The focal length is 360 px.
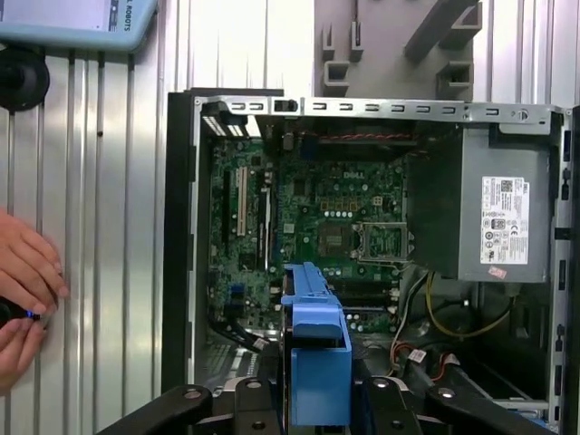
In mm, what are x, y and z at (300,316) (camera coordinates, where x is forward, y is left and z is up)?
(132, -4, -35)

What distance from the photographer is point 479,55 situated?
47.3 cm

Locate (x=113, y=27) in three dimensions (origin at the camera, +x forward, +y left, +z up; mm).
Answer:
(444, 218, 244)

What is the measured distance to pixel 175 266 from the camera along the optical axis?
0.304 meters

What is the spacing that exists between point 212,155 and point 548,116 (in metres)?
0.354

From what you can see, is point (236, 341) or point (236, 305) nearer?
point (236, 341)

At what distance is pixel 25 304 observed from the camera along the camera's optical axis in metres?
0.434

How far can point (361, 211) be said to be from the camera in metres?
0.461

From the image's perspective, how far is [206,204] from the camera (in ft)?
1.328

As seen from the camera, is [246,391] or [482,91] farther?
[482,91]

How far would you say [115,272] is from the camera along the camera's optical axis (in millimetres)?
483

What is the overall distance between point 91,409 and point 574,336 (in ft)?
1.853

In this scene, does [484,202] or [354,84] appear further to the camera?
[354,84]

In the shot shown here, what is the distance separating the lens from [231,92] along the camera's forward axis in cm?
32.6

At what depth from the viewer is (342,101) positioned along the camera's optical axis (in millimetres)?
303

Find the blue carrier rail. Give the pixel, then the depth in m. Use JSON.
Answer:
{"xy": [317, 362], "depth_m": 0.125}

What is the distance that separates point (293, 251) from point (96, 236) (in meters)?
0.268

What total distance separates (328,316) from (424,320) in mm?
386
